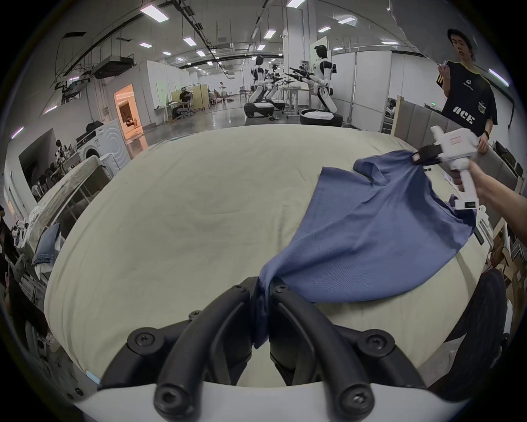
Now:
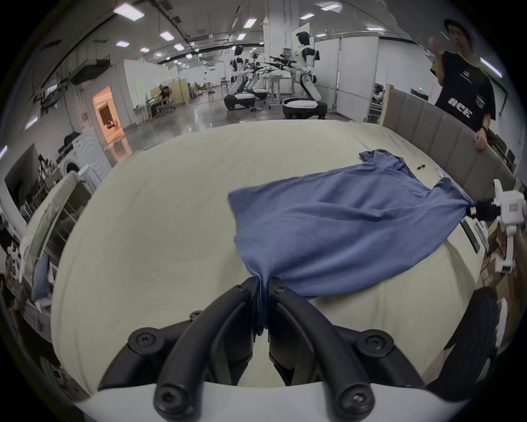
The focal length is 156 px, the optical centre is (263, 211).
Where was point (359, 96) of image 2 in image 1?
[374, 109]
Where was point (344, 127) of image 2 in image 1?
[357, 133]
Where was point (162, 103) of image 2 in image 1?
[183, 106]
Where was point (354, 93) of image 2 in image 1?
[369, 106]
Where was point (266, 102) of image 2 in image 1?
[284, 112]
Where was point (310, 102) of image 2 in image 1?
[327, 113]
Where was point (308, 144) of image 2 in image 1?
[327, 143]
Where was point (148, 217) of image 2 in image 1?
[182, 186]
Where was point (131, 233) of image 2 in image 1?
[163, 197]
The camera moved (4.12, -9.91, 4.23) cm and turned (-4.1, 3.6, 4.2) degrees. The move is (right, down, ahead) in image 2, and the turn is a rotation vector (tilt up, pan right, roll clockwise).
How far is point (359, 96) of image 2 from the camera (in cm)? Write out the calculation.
Match in image 1: (374, 109)
Lens distortion: too large to triangulate
Depth by eye: about 190.6 cm
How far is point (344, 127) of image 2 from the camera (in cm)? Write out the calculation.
Match in image 1: (357, 133)
Lens distortion: too large to triangulate
Depth by eye: about 76.6 cm
